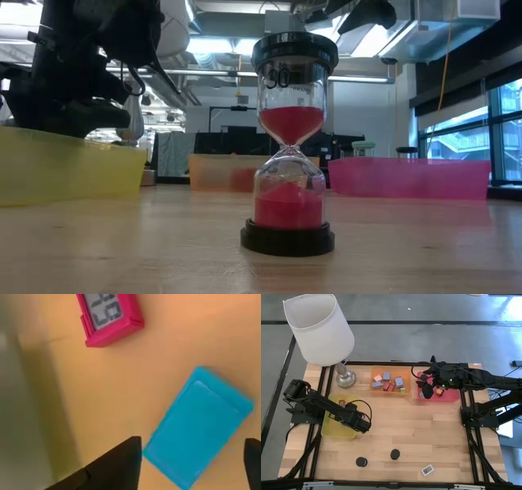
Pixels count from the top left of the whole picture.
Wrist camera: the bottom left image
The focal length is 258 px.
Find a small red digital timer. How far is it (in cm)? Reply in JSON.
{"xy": [102, 297], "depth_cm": 14.9}
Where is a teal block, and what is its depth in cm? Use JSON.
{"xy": [198, 429], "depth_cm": 13.4}
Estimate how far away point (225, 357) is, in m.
0.137
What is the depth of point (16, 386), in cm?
17.9
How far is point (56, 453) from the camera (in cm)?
19.1
